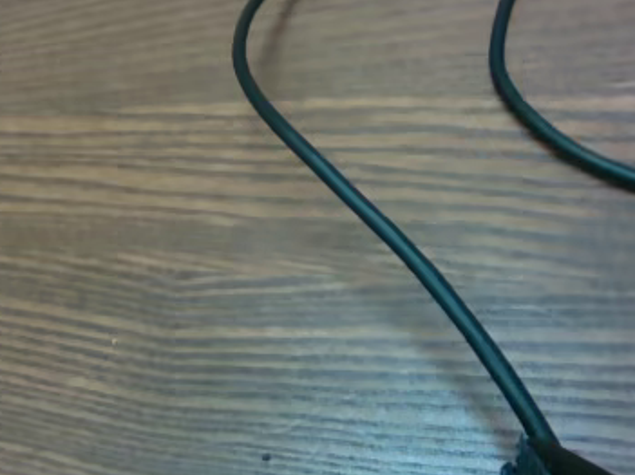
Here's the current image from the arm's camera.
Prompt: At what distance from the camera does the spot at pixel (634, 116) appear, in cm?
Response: From where the picture was taken, the spot at pixel (634, 116) is about 18.5 cm away.

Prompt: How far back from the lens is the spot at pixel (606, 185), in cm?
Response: The distance from the camera to the spot at pixel (606, 185) is 17.4 cm.

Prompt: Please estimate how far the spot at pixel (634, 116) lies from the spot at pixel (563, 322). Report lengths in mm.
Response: The distance from the spot at pixel (634, 116) to the spot at pixel (563, 322) is 71 mm.

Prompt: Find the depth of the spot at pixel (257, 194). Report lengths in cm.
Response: The distance between the lens and the spot at pixel (257, 194) is 19.2 cm.

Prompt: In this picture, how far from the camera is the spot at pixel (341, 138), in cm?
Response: The spot at pixel (341, 138) lies at roughly 20.0 cm from the camera.

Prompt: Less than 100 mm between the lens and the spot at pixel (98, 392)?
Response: no

